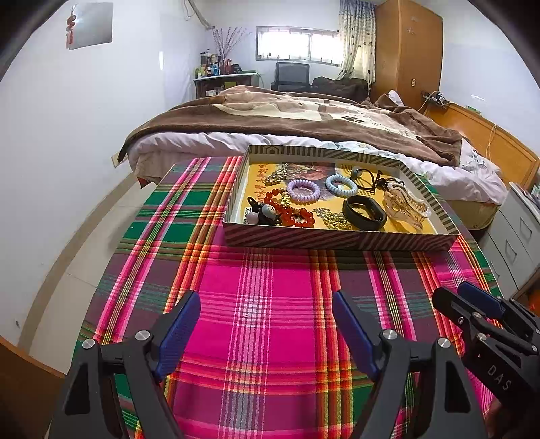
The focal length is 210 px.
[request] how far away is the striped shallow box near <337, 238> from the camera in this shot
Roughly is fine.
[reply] ~214 millimetres
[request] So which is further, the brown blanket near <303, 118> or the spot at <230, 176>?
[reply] the brown blanket near <303, 118>
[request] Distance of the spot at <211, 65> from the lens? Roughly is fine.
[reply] ~1880 millimetres
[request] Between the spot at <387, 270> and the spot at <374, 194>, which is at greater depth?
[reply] the spot at <374, 194>
